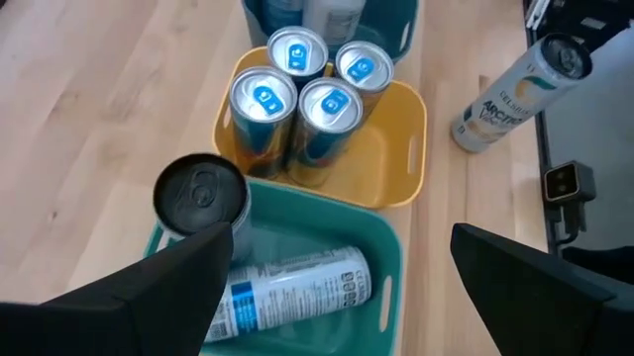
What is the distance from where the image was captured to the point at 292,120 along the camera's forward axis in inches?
10.39

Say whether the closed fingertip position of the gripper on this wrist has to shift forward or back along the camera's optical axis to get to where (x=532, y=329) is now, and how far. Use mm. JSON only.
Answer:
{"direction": "back", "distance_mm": 32}

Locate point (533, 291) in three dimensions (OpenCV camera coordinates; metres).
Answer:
(0.052, 0.027, 0.077)

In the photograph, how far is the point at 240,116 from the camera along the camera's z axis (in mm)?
240

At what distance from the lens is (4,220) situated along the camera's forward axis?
303mm

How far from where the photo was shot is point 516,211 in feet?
1.353

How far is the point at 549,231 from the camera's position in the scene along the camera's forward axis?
411mm

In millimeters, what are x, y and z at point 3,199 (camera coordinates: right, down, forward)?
(-307, 18, 309)

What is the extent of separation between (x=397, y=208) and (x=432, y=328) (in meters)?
0.135

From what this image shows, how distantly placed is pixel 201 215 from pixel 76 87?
0.301m

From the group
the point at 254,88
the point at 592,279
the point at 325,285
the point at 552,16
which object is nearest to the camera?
the point at 592,279

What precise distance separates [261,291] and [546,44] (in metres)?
0.349

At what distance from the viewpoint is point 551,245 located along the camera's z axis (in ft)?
1.326

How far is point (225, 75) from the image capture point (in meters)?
0.405

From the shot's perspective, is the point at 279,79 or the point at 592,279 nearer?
the point at 592,279

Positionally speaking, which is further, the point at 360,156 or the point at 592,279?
the point at 360,156

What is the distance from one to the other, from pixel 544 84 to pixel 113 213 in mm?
442

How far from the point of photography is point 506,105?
0.340m

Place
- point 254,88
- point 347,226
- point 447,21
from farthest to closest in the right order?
point 447,21, point 347,226, point 254,88

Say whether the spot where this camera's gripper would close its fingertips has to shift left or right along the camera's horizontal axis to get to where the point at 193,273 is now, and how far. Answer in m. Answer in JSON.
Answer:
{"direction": "left", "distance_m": 0.042}

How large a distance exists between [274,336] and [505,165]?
0.366 m

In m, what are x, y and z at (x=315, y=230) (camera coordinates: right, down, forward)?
(-0.004, 0.053, 0.338)

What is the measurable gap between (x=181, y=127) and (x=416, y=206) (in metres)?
0.293

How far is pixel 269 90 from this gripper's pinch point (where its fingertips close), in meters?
0.172

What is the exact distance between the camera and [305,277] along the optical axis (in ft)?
0.915

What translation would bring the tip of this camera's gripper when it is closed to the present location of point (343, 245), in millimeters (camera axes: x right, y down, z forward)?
(15, 50, 234)
